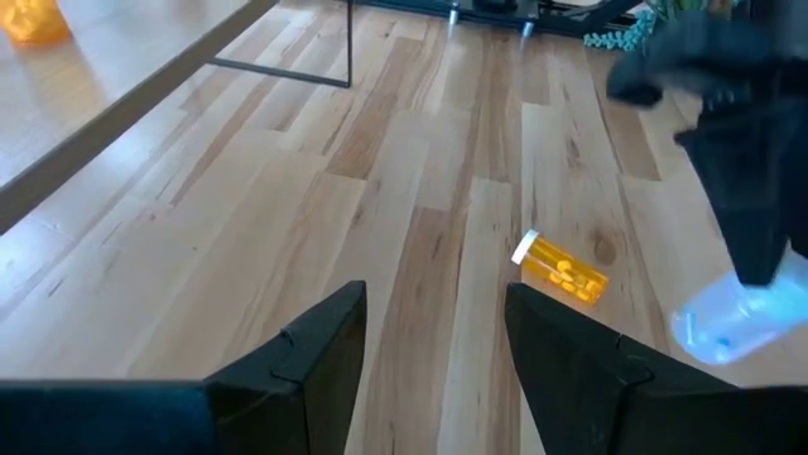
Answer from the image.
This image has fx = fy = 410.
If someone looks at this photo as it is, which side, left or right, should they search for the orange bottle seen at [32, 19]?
Left

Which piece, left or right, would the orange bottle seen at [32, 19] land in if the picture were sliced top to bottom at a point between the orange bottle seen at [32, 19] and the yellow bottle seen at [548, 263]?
Left

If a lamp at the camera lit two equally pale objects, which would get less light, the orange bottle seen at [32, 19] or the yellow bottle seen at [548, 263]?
The yellow bottle

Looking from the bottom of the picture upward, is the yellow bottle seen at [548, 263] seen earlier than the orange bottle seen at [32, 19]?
Yes

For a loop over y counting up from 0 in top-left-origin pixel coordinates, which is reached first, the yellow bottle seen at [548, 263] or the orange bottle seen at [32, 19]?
The orange bottle

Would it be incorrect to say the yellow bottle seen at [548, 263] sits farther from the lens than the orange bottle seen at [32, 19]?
No

